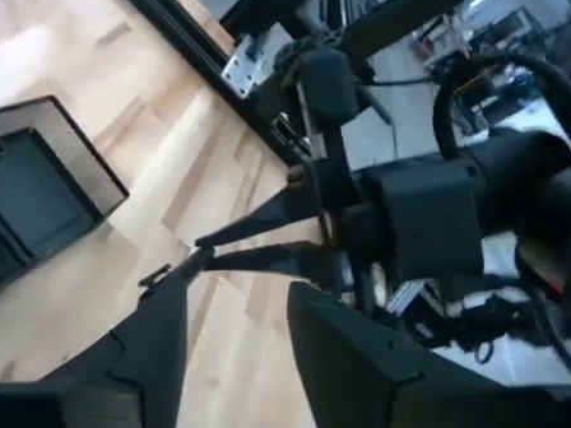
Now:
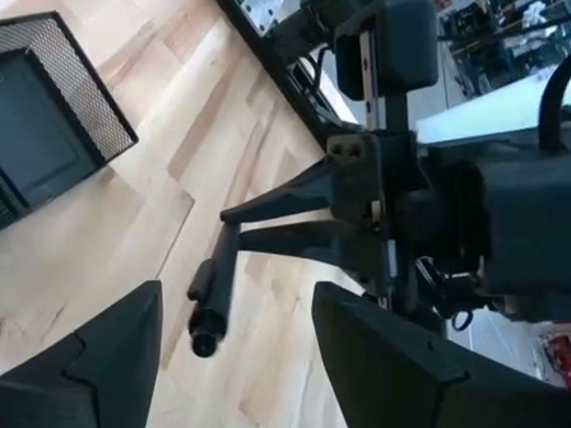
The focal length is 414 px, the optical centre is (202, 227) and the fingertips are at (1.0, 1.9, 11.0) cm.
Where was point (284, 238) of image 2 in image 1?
[252, 257]
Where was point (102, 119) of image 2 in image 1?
[98, 180]
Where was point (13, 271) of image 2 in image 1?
[23, 319]
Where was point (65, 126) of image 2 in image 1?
[66, 190]
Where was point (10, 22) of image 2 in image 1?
[14, 107]
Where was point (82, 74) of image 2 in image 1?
[77, 144]
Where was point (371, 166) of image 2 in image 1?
[310, 188]
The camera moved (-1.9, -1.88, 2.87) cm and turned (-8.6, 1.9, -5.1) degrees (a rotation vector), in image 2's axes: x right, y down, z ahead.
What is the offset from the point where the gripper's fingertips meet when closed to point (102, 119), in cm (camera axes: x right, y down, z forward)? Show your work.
Match in image 1: (98, 180)
Lens distortion: small
Without the rotation = (98, 180) rotated by (8.6, -1.9, 5.1) degrees = (87, 105)
Shift in x = 87 - 102 = -15 px
Pixels from centre = 87 - 202 = -115 px
Depth = (focal length × move right - pixels from centre × move ahead) / shift = (414 × (-1.9) - (-115) × 2.87) / (-15) = (-786.6 - (-330.05)) / (-15) = -456.55 / (-15) = 30.4 cm
Right of the camera = (x - centre x) × depth / focal length = (102 - 202) × 30.4 / 414 = -7.3 cm
Down from the camera = (y - centre y) × depth / focal length = (119 - 227) × 30.4 / 414 = -7.9 cm
Offset = (right, down, depth) - fingertips = (-7.3, -7.9, 30.4) - (1.0, 1.9, 11.0) = (-8.3, -9.8, 19.4) cm
Is that point where the fingertips would close? no
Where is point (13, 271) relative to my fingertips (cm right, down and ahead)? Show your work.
Match in image 1: (23, 319)
Lens distortion: small
Without the rotation = (23, 319) rotated by (8.6, -1.9, 5.1) degrees = (5, 240)
Shift in y = 240 - 271 = -31 px
Pixels from centre = 240 - 227 = 13 px
Depth = (focal length × move down - pixels from centre × move ahead) / shift = (414 × (-1.88) - 13 × 2.87) / (-31) = (-778.32 - 37.31) / (-31) = -815.63 / (-31) = 26.3 cm
Right of the camera = (x - centre x) × depth / focal length = (13 - 202) × 26.3 / 414 = -12.0 cm
Down from the camera = (y - centre y) × depth / focal length = (271 - 227) × 26.3 / 414 = 2.8 cm
Offset = (right, down, depth) - fingertips = (-12.0, 2.8, 26.3) - (1.0, 1.9, 11.0) = (-13.0, 0.9, 15.3) cm
Is that point where the fingertips would close? no
